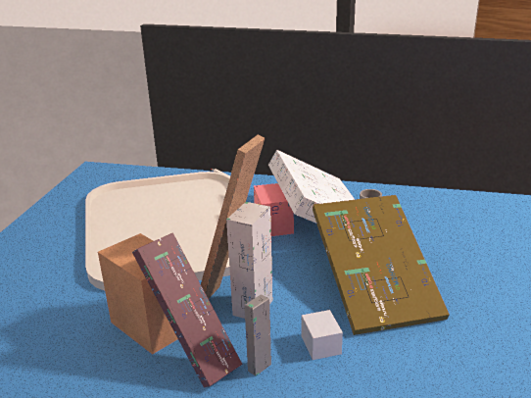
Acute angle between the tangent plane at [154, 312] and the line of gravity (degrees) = 0°
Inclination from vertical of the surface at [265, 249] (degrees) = 0°
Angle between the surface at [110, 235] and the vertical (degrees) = 90°
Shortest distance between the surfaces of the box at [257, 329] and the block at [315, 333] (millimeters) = 46 mm
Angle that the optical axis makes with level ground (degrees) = 27°
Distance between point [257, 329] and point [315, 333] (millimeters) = 75 mm
